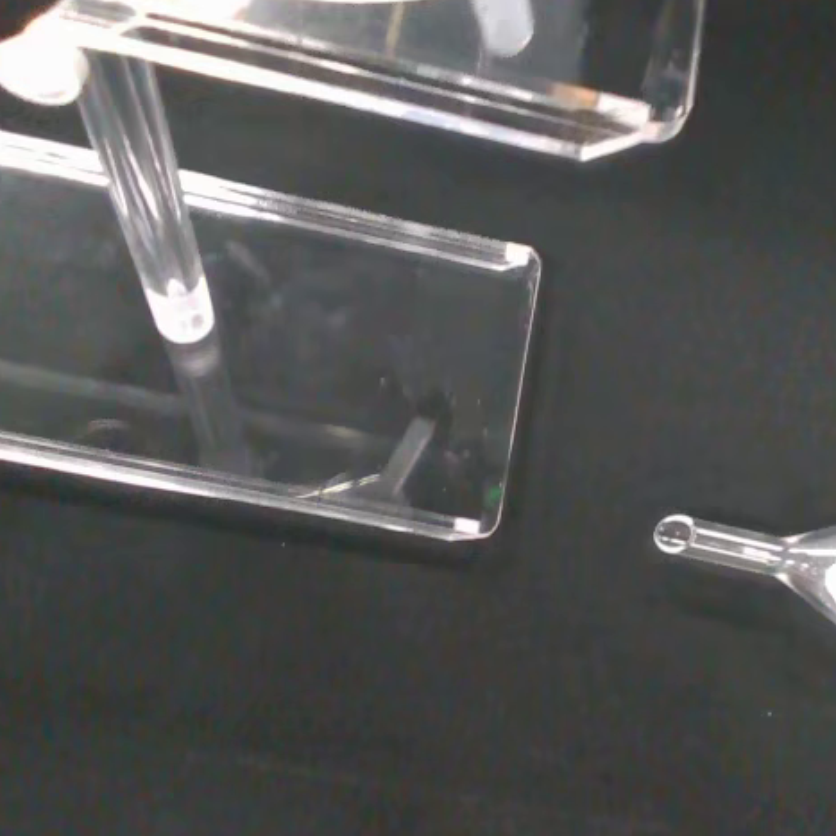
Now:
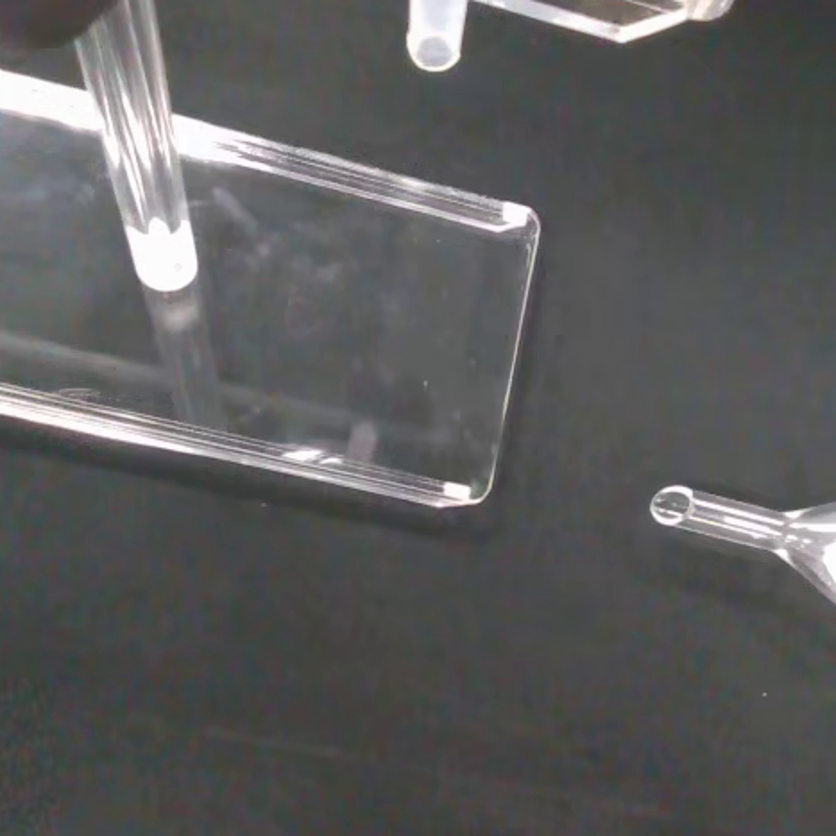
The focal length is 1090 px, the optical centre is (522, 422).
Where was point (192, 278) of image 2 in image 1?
[209, 329]
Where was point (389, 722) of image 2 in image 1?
[407, 749]
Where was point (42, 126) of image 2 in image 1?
[61, 187]
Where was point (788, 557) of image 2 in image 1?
[788, 580]
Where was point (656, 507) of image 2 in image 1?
[659, 536]
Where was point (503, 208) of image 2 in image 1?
[506, 248]
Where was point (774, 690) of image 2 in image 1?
[778, 708]
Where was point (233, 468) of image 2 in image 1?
[254, 509]
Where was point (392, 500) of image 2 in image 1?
[406, 535]
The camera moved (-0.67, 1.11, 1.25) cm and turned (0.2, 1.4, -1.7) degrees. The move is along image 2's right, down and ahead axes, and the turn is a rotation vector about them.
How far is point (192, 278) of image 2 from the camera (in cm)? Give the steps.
Match in image 1: (209, 329)
Lens distortion: small
With the camera's turn undone = (209, 329) rotated by (-0.2, -1.4, 1.7) degrees = (183, 322)
Parallax in y = 322 − 278 = 44 px
Pixels from centre = 322 − 422 = -100 px
Depth = (focal length × move down − pixels from centre × move ahead) ÷ parallax = (1090 × 1.11 − (-100) × 1.25) ÷ 44 = (1209.9 − (-125)) ÷ 44 = 1334.9 ÷ 44 = 30.3 cm
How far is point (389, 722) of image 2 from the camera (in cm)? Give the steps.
Match in image 1: (407, 749)
Lens distortion: small
With the camera's turn undone = (407, 749) rotated by (-0.2, -1.4, 1.7) degrees = (370, 750)
Parallax in y = 750 − 722 = 28 px
Pixels from centre = 750 − 422 = 328 px
Depth = (focal length × move down − pixels from centre × move ahead) ÷ parallax = (1090 × 1.11 − 328 × 1.25) ÷ 28 = (1209.9 − 410) ÷ 28 = 799.9 ÷ 28 = 28.6 cm
